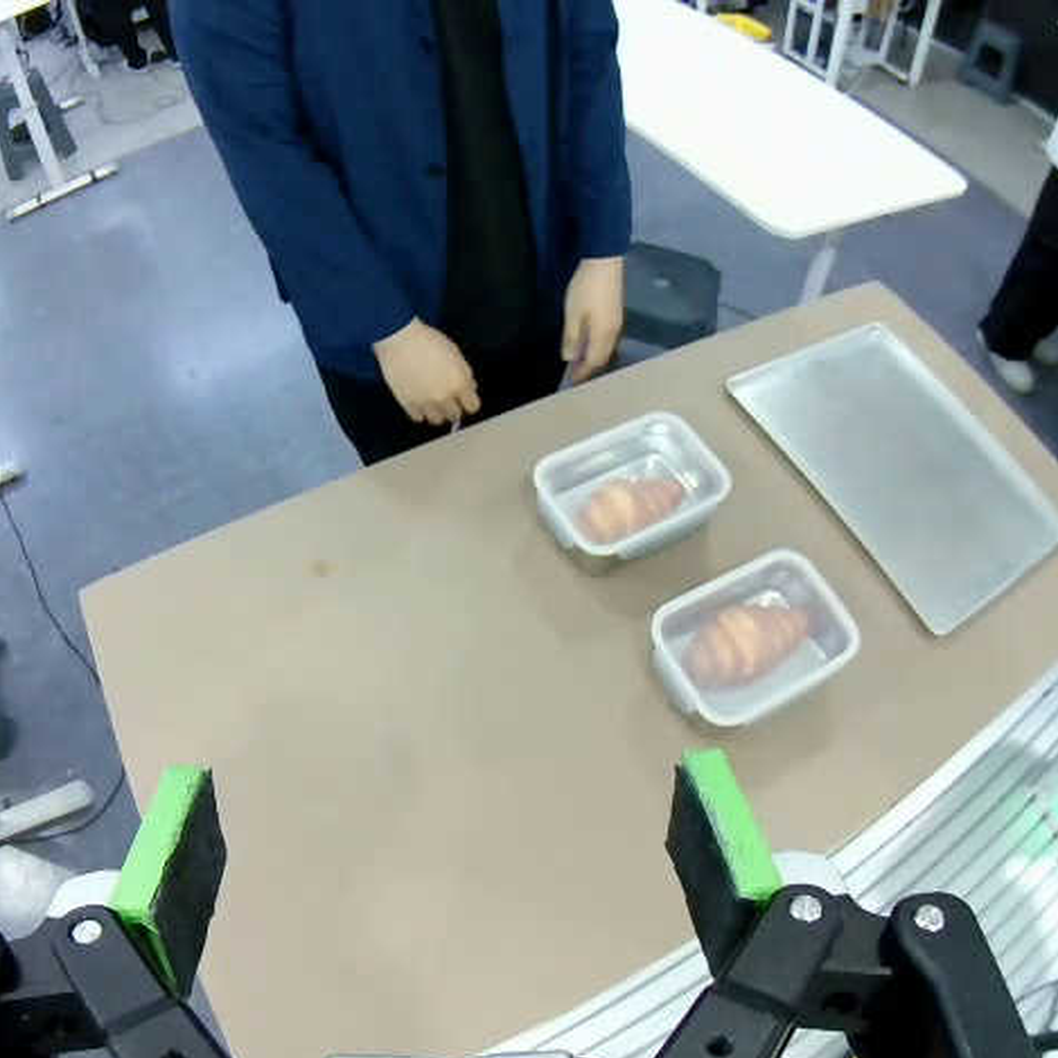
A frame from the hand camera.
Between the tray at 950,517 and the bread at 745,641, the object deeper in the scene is the tray.
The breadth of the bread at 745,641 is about 0.07 m.
